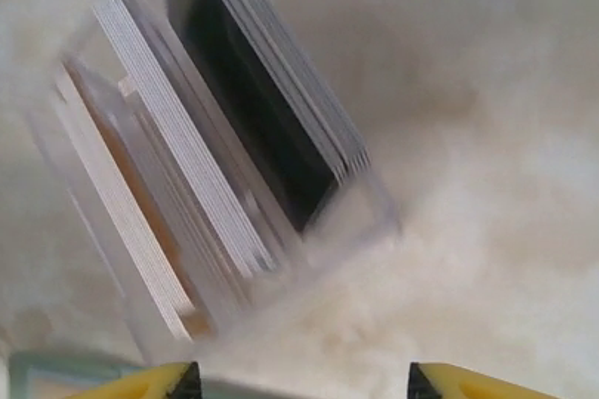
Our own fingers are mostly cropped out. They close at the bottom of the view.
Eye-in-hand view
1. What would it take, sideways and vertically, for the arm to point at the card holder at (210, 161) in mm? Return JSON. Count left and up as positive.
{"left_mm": 23, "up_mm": 12}
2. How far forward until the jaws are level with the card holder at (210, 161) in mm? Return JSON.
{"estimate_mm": 61}
